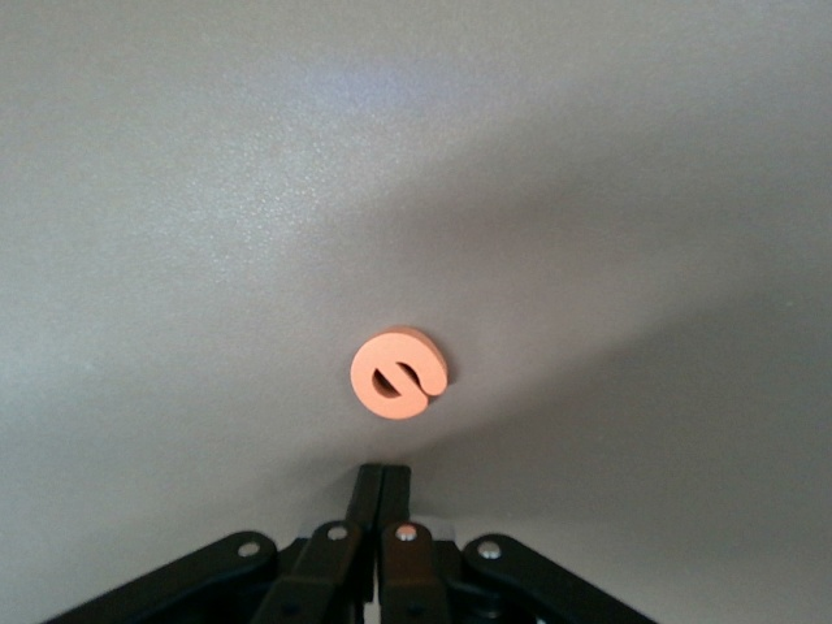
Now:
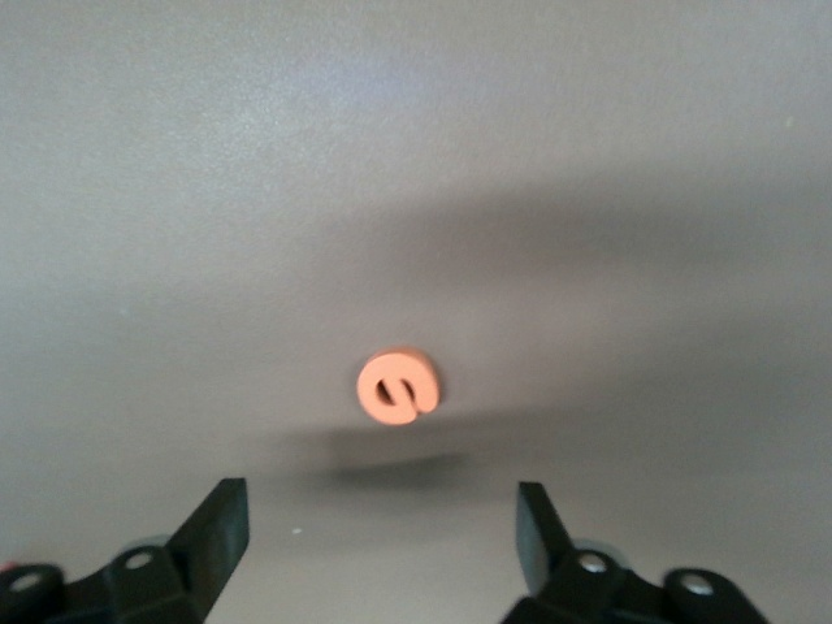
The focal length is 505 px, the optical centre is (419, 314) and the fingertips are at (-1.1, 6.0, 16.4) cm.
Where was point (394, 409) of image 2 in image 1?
[398, 400]
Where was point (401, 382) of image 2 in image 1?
[400, 366]
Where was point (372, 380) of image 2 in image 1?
[366, 369]
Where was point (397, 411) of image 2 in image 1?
[402, 402]
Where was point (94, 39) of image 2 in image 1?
out of view
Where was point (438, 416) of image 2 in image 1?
[455, 399]
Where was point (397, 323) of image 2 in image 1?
[392, 306]
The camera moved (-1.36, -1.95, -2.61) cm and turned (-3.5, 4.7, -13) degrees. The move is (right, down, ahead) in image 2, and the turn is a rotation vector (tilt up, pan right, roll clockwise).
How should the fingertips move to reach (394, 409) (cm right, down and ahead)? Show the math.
Same point in image 1: (398, 400)
Lens distortion: small
With the camera's turn undone = (398, 400) rotated by (3.5, -4.7, 13) degrees = (342, 358)
Parallax in x = 342 - 394 = -52 px
Pixels from centre = 342 - 419 = -77 px
Depth = (focal length · move right - pixels from centre · move ahead) / parallax = (505 · (-1.36) - (-77) · (-2.61)) / (-52) = (-686.8 - 200.97) / (-52) = -887.77 / (-52) = 17.1 cm
Right of the camera = (x - centre x) · depth / focal length = (394 - 419) · 17.1 / 505 = -0.8 cm
Down from the camera = (y - centre y) · depth / focal length = (409 - 314) · 17.1 / 505 = 3.2 cm
Offset = (right, down, depth) - fingertips = (-0.8, 3.2, 17.1) - (-1.1, 6.0, 16.4) = (0.3, -2.8, 0.7) cm
Between the fingers? no
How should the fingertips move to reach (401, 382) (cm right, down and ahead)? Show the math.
Same point in image 1: (400, 366)
Lens distortion: small
With the camera's turn undone = (400, 366) rotated by (3.5, -4.7, 13) degrees = (351, 325)
Parallax in y = 325 - 382 = -57 px
Pixels from centre = 325 - 314 = 11 px
Depth = (focal length · move down - pixels from centre · move ahead) / parallax = (505 · (-1.95) - 11 · (-2.61)) / (-57) = (-984.75 - (-28.71)) / (-57) = -956.04 / (-57) = 16.8 cm
Right of the camera = (x - centre x) · depth / focal length = (401 - 419) · 16.8 / 505 = -0.6 cm
Down from the camera = (y - centre y) · depth / focal length = (382 - 314) · 16.8 / 505 = 2.3 cm
Offset = (right, down, depth) - fingertips = (-0.6, 2.3, 16.8) - (-1.1, 6.0, 16.4) = (0.5, -3.7, 0.4) cm
Between the fingers? no
